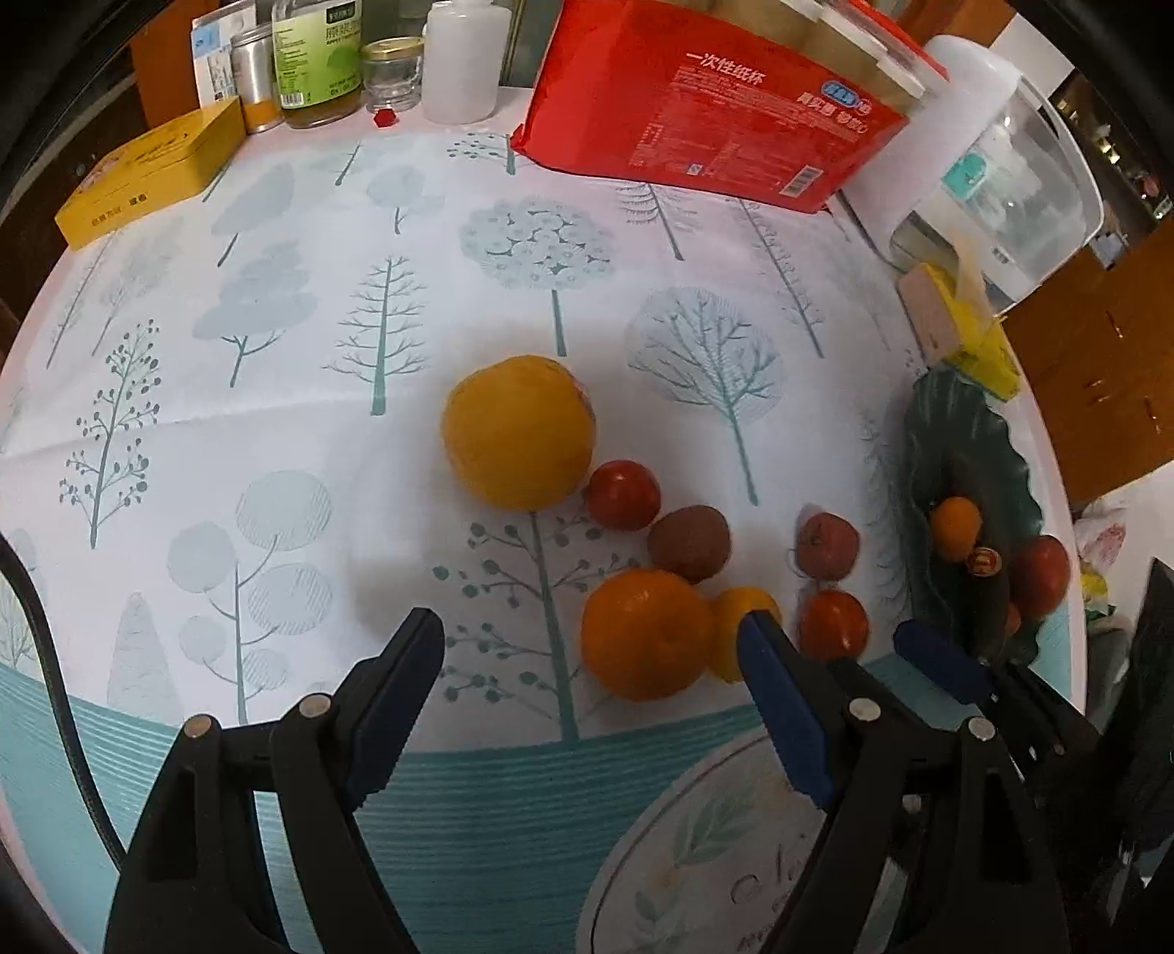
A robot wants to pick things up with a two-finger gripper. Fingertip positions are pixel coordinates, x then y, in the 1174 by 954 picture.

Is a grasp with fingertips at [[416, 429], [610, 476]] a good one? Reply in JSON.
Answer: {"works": true}

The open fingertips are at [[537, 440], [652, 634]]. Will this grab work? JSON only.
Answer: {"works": false, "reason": "finger_hits_object"}

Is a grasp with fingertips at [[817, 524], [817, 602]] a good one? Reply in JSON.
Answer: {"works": false, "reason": "blocked"}

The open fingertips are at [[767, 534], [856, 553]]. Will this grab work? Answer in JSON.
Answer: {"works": true}

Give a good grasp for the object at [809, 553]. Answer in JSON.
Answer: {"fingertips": [[759, 562], [862, 574]]}

